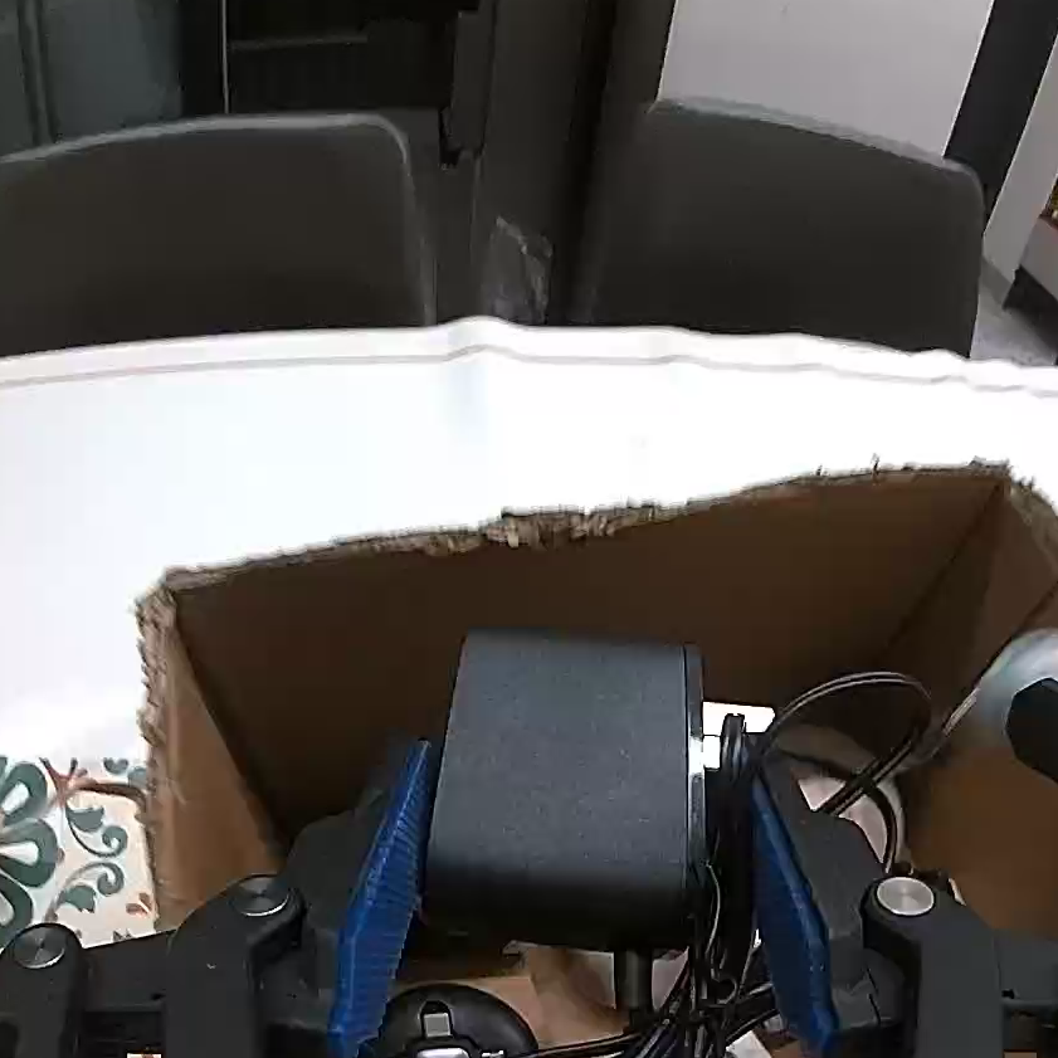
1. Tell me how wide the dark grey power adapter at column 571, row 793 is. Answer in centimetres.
around 3.8 cm
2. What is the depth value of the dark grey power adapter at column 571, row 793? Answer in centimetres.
around 10.5 cm
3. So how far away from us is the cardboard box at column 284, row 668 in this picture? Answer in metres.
around 0.171 m
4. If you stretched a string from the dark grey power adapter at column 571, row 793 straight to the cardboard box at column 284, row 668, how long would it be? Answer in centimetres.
around 9.5 cm
